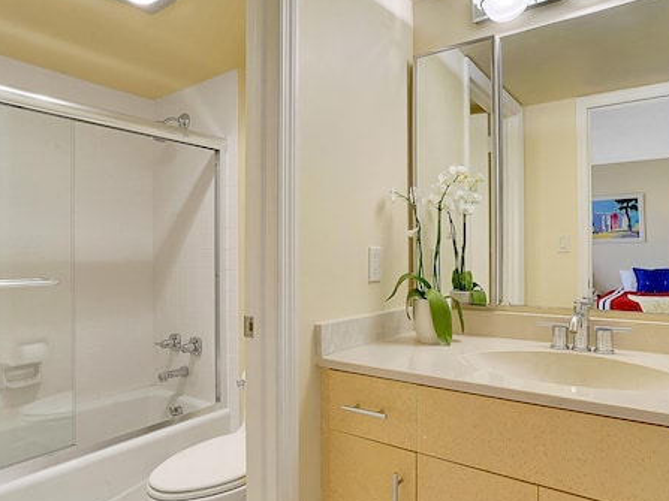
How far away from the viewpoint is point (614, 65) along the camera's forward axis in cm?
126

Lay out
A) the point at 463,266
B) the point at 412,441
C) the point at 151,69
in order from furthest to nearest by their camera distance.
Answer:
the point at 151,69 > the point at 463,266 > the point at 412,441

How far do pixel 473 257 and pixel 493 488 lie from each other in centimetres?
82

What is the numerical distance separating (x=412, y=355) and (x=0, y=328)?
6.96ft

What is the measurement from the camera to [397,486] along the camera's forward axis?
1056mm

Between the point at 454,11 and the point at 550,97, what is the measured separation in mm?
532

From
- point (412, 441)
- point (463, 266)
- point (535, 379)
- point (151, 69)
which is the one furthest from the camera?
point (151, 69)

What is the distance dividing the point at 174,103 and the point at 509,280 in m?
2.23

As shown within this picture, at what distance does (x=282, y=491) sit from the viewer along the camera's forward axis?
113cm

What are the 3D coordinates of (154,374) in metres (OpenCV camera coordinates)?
(-1.08, 0.76, 2.70)

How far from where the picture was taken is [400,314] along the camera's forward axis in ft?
5.09

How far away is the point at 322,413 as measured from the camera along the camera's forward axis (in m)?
1.24

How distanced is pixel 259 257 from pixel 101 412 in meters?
1.90

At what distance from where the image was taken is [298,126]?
1.18 meters

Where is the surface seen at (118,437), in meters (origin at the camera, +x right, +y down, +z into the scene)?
(-0.96, 0.85, 2.02)

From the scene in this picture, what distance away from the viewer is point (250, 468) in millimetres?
1184

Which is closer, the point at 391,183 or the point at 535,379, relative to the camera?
the point at 535,379

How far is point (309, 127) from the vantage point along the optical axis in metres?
1.21

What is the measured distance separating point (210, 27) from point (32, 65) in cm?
108

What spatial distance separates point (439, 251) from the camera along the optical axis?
1566 mm

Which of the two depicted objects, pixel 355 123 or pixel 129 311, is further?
pixel 129 311

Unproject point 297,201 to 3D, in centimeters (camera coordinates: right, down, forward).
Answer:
(-9, -13, 116)

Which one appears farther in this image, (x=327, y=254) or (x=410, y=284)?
(x=410, y=284)
